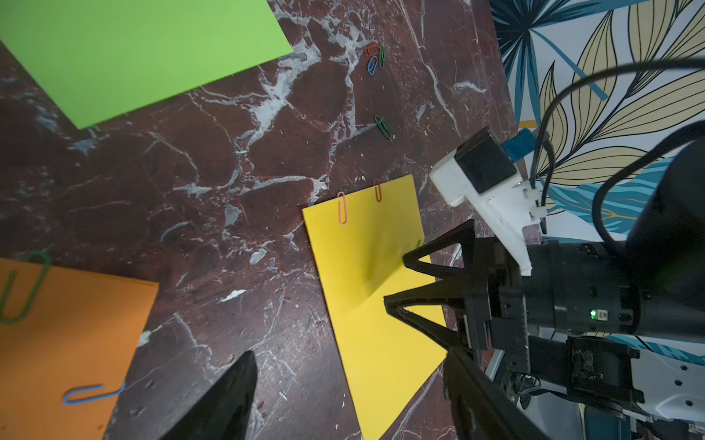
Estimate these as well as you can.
**Question:** To reach where the orange document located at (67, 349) sits, must the red paperclip located at (341, 194) move closer to the camera or farther from the camera?
**Answer:** closer

**Question:** For a robot that picked up the blue paperclip located at (94, 387), which way would it carry it to reach the red paperclip located at (341, 194), left or right in the frame?
**Answer:** right

**Question:** Toward which side edge of the image should the orange document be moved to line up with the gripper?
**Answer:** right

**Question:** down or up in the image to keep the gripper away from the blue paperclip located at (94, 387)?
**Answer:** up

